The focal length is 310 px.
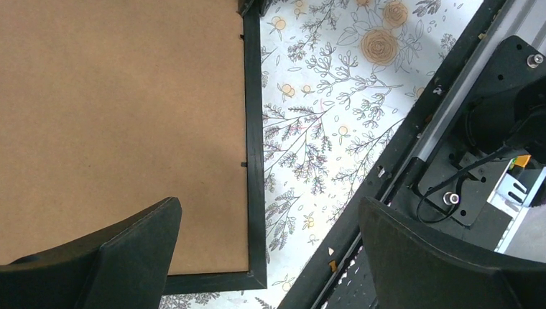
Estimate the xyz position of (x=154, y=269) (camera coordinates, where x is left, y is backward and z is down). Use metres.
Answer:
(0.044, -0.114, 0.043)

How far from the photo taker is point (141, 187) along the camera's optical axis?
277 millimetres

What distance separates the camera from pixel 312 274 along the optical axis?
0.967 ft

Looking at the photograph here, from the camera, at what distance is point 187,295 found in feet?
0.923

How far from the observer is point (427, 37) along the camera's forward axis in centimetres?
32.5

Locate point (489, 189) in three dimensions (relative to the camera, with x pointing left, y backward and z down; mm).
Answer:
(-219, -307, 35)

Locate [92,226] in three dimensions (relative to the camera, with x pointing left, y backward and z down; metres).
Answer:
(0.161, -0.272, 0.064)

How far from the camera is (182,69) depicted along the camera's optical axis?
0.963 feet

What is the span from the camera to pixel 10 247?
26.5 centimetres

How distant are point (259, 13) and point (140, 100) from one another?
14.2cm

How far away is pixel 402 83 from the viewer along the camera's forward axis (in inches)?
12.52

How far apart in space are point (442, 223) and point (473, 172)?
60 millimetres

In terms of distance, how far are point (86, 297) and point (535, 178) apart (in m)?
0.408

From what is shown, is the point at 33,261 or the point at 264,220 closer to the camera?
the point at 33,261

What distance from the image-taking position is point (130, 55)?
0.293 meters

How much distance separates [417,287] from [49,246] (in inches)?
11.91

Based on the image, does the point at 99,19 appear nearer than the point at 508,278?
No

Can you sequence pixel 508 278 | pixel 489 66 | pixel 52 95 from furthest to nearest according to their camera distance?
pixel 489 66 > pixel 52 95 > pixel 508 278

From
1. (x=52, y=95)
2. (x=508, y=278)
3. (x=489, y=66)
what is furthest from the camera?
(x=489, y=66)

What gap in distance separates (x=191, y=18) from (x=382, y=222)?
271 millimetres

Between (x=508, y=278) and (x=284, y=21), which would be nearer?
(x=508, y=278)

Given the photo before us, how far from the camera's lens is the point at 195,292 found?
0.275m

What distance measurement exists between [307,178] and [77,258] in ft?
0.793
